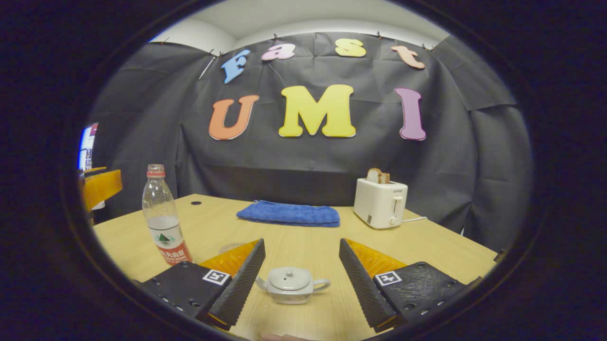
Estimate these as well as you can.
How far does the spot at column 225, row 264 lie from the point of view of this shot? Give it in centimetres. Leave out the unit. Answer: 8.4
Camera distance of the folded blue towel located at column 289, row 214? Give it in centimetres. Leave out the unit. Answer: 52.0
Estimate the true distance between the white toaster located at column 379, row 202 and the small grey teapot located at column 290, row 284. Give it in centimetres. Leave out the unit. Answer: 39.2
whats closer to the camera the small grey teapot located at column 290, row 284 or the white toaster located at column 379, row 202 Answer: small grey teapot
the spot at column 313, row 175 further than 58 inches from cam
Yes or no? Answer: No
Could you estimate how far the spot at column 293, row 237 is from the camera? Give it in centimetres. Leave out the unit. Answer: 40.2
